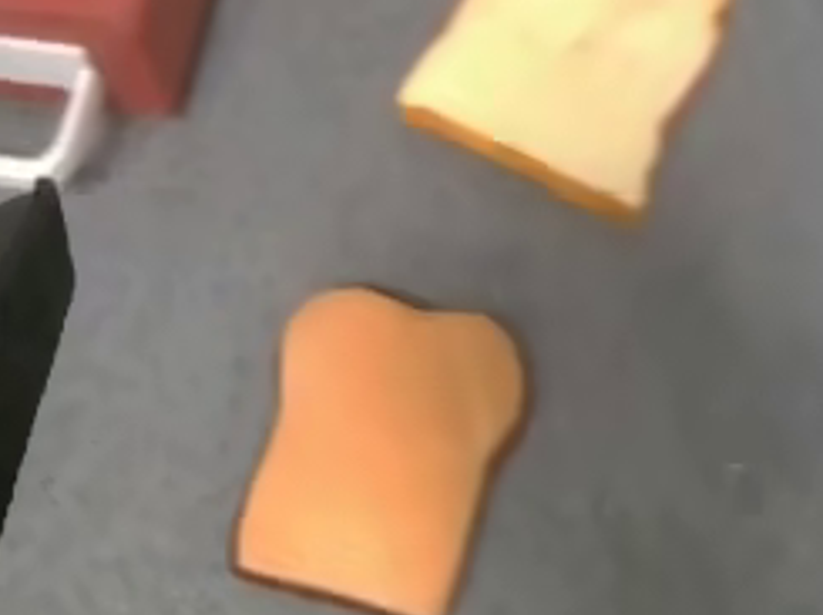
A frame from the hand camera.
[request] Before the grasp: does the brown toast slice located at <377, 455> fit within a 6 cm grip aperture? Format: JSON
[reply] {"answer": false}
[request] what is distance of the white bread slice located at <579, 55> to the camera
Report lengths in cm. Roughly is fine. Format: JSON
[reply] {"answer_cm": 45}
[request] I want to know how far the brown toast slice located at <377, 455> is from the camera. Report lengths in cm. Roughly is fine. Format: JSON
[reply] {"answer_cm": 40}
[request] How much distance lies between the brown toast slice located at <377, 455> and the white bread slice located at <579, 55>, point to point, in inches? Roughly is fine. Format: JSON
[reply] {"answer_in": 7}
